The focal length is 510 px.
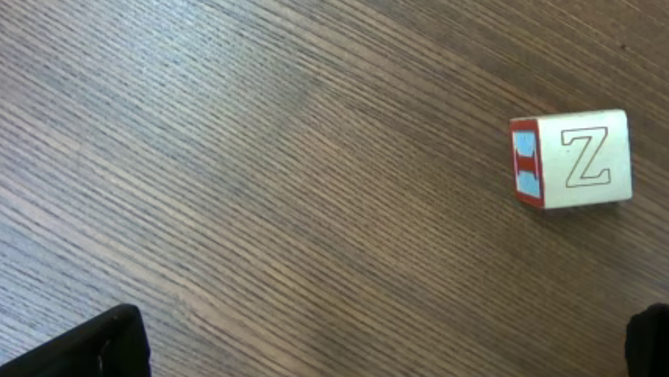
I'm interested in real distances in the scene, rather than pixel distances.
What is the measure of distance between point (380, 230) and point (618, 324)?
0.10 m

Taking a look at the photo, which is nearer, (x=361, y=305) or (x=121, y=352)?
(x=121, y=352)

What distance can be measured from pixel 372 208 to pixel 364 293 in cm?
3.2

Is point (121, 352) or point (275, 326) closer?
point (121, 352)

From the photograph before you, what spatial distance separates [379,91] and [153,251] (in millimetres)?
100

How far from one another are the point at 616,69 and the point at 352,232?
11.9 cm

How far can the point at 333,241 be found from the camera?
0.19 metres

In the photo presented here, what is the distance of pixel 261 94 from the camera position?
0.613ft

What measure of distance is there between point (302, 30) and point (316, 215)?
6.8 cm

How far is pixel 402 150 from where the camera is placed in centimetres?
18.7

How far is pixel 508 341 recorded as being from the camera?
193 millimetres

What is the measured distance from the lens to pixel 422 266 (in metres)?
0.19

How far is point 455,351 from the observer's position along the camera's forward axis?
19.4cm

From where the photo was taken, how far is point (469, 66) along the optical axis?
183 millimetres

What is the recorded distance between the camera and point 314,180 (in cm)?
18.9

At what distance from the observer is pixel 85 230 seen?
194 millimetres

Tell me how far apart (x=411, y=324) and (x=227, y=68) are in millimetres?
117

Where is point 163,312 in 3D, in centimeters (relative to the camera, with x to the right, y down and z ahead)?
(-6.1, 4.4, 19.6)

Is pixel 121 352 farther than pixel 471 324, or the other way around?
pixel 471 324

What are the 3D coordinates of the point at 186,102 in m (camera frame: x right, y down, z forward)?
(-0.052, -0.031, 0.188)

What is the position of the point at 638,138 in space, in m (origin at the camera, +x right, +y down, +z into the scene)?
(0.118, -0.019, 0.183)
